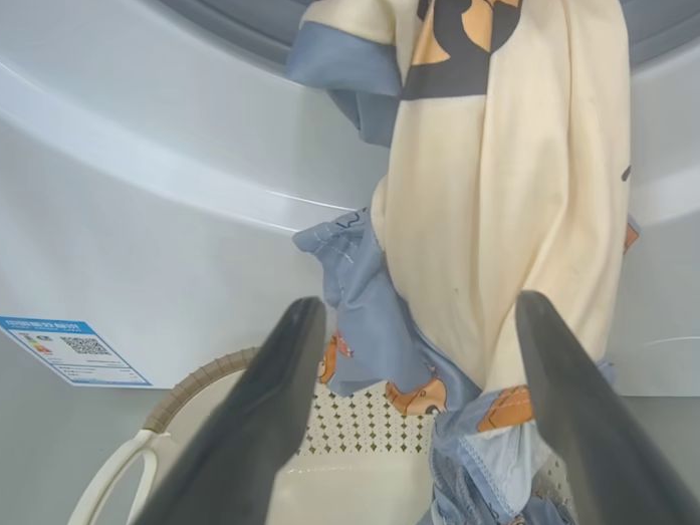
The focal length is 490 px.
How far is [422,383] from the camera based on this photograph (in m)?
0.228

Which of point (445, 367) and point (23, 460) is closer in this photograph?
point (445, 367)

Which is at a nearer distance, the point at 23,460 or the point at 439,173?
the point at 439,173

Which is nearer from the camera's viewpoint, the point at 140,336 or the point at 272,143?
the point at 272,143

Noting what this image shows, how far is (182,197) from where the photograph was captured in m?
0.275

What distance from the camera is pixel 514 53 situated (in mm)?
154

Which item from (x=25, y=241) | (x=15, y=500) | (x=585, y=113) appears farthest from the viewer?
(x=15, y=500)

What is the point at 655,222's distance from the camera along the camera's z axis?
0.757 feet

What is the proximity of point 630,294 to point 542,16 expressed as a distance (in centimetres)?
19.9

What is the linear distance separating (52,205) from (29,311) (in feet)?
0.430

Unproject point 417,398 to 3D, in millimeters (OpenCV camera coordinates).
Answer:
(32, 63, 236)

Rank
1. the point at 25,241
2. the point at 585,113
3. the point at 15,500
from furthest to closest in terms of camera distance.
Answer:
the point at 15,500 → the point at 25,241 → the point at 585,113

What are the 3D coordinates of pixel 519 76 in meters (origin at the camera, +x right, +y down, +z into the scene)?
(0.056, -0.062, 0.155)

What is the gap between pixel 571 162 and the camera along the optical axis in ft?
0.535

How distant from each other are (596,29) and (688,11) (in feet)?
0.158

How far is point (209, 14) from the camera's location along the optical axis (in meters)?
0.213

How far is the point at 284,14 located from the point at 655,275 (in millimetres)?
247

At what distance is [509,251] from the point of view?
0.558 feet

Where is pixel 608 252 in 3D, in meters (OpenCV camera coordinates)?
(0.090, -0.003, 0.163)

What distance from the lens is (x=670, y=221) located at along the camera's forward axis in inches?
8.99

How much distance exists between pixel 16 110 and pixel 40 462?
0.337 m

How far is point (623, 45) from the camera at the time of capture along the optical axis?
0.157 m

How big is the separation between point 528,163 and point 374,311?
0.293 feet
